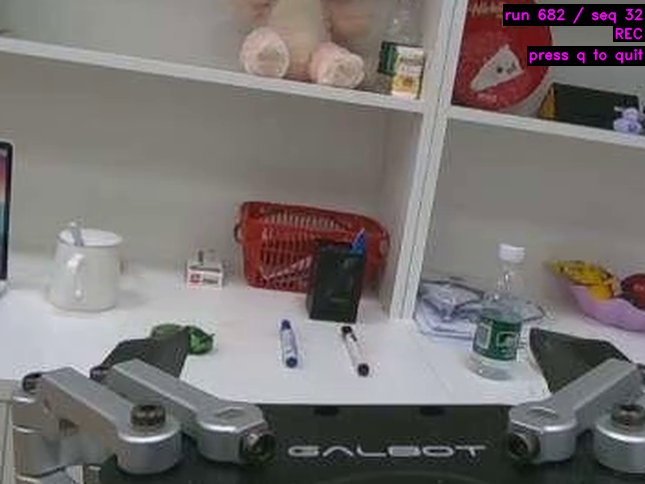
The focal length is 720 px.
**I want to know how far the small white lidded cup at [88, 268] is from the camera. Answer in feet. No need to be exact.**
~3 ft

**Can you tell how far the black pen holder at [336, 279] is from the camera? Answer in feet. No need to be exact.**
~4 ft

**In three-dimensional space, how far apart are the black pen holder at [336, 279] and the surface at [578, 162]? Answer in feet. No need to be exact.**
~2 ft

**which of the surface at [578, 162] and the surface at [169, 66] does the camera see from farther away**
The surface at [578, 162]

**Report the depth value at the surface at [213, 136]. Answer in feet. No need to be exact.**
~4 ft

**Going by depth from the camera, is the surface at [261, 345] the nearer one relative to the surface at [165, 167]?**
Yep

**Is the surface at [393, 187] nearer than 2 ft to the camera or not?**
Nope

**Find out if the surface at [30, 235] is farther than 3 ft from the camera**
Yep

